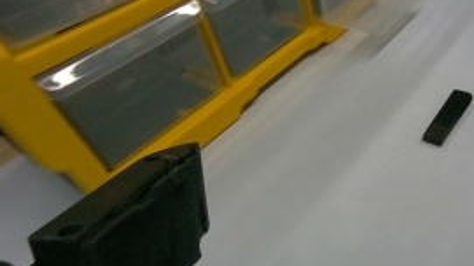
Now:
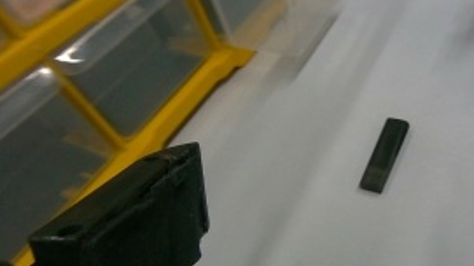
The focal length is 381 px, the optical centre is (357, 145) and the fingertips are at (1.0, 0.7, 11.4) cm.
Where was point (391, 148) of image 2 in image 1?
[454, 113]
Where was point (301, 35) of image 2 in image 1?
[388, 19]
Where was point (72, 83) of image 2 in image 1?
[207, 18]
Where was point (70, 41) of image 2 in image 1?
out of view
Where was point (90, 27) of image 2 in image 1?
out of view
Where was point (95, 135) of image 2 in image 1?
[212, 68]
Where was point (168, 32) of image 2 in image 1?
[274, 7]
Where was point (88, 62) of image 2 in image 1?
[223, 4]
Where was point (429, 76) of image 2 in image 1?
out of view
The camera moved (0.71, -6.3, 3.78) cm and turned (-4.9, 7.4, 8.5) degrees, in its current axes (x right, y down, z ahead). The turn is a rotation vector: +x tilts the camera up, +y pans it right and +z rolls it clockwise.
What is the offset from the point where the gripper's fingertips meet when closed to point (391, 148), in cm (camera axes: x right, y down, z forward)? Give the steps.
Match in image 1: (454, 113)
Lens distortion: small
With the camera's turn undone = (454, 113) rotated by (4.9, -7.4, -8.5) degrees = (396, 71)
Disparity in y = 71 - 148 = -77 px
Pixels from centre = 71 - 145 = -74 px
Depth = (focal length * move down - pixels from centre * move ahead) / disparity = (381 * (-6.3) - (-74) * 3.78) / (-77) = (-2400.3 - (-279.72)) / (-77) = -2120.58 / (-77) = 27.5 cm
Right of the camera = (x - centre x) * depth / focal length = (391 - 357) * 27.5 / 381 = 2.5 cm
Down from the camera = (y - centre y) * depth / focal length = (148 - 145) * 27.5 / 381 = 0.2 cm
From the fingertips = (right, down, depth) - fingertips = (2.5, 0.2, 27.5) - (1.0, 0.7, 11.4) = (1.5, -0.5, 16.1) cm
Is that point where the fingertips would close? no
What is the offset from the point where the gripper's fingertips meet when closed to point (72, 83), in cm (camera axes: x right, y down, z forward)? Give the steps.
Match in image 1: (207, 18)
Lens distortion: small
With the camera's turn undone = (207, 18) rotated by (4.9, -7.4, -8.5) degrees = (119, 1)
Disparity in y = 1 - 83 = -82 px
Pixels from centre = 1 - 145 = -144 px
Depth = (focal length * move down - pixels from centre * move ahead) / disparity = (381 * (-6.3) - (-144) * 3.78) / (-82) = (-2400.3 - (-544.32)) / (-82) = -1855.98 / (-82) = 22.6 cm
Right of the camera: about -17.1 cm
Down from the camera: about -3.8 cm
From the fingertips = (right, down, depth) - fingertips = (-17.1, -3.8, 22.6) - (1.0, 0.7, 11.4) = (-18.1, -4.5, 11.2) cm
Is that point where the fingertips would close? no
